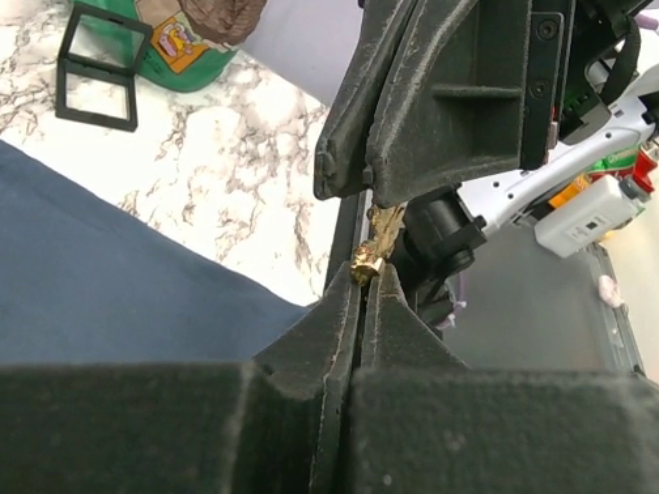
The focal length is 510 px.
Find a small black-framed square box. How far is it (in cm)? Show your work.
Location: (130, 35)
Edges: (92, 123), (110, 12)
Apparent size = √((110 - 92)² + (123 - 12)²) = 112 px
True size ≈ 10.6 cm
Depth = focal length · true size / apparent size = 510 · 10.6 / 112 = 48.3 cm
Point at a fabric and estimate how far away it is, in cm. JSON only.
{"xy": [75, 281], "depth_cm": 39.0}
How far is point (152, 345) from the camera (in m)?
0.398
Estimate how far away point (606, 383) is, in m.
0.033
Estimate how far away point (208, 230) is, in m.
0.498
